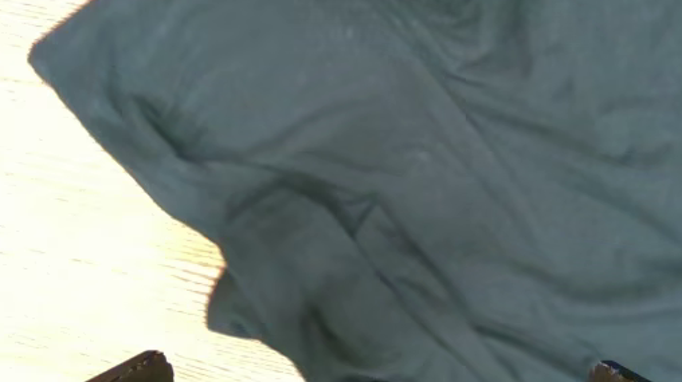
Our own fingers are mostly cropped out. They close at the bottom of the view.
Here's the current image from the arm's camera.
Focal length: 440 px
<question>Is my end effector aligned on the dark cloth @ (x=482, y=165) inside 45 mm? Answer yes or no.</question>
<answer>no</answer>
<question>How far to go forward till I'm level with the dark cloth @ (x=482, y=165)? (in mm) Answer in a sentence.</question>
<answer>The approach depth from the fingertips to the dark cloth @ (x=482, y=165) is about 230 mm.</answer>
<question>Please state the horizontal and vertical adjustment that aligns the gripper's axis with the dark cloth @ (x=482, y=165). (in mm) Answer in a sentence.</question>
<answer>The alignment correction needed for the dark cloth @ (x=482, y=165) in the gripper's frame is 73 mm right and 30 mm down.</answer>
